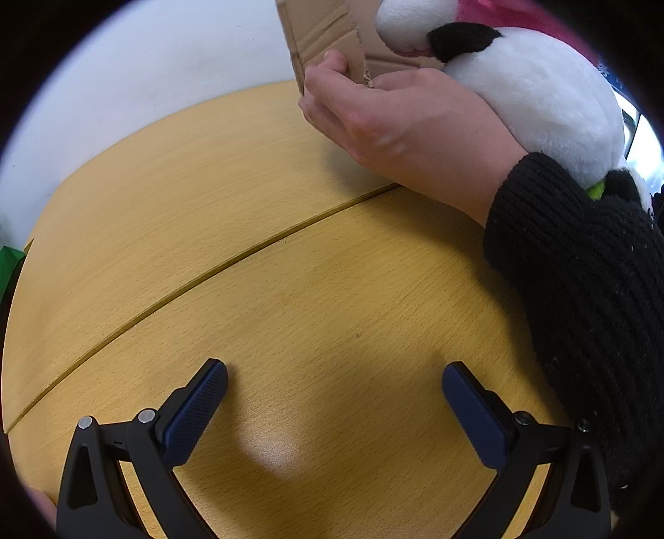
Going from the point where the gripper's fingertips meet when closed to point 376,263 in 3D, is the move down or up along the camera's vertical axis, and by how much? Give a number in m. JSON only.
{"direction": "up", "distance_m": 0.050}

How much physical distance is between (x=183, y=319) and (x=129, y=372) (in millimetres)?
58

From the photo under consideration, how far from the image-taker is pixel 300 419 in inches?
4.64

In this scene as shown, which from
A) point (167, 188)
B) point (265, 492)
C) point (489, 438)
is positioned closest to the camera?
point (489, 438)

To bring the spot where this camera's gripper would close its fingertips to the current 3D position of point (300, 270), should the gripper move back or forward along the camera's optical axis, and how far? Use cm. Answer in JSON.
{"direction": "forward", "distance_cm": 4.3}

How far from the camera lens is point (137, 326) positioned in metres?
0.146

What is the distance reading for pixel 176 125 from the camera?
1.500ft

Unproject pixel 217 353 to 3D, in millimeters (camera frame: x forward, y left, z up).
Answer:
(138, 69, -41)

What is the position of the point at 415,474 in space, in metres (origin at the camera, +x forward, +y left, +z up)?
(0.098, -0.042, -0.097)

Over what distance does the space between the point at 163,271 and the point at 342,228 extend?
0.499 ft

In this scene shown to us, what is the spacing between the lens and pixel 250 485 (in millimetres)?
95

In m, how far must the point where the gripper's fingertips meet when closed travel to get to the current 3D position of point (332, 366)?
0.011

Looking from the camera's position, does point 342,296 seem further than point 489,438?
Yes

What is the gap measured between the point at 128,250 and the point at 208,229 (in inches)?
3.83

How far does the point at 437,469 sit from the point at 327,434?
0.206ft

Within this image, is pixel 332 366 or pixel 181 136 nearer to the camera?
pixel 332 366

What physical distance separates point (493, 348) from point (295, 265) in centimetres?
14.6

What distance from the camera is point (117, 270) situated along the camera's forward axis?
17.8 centimetres

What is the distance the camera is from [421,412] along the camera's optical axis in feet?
0.389

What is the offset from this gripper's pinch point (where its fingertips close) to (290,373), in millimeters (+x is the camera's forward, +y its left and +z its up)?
(2, 23, -14)

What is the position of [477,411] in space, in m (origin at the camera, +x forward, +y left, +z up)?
(0.073, -0.052, -0.046)

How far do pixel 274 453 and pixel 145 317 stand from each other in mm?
133

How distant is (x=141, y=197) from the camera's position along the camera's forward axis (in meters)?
0.252

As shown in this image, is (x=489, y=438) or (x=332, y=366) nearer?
(x=489, y=438)

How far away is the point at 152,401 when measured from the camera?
117 mm

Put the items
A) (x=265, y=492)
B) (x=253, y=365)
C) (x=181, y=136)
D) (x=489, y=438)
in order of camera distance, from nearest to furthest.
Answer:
(x=489, y=438) < (x=265, y=492) < (x=253, y=365) < (x=181, y=136)

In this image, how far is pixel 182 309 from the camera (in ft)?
0.509
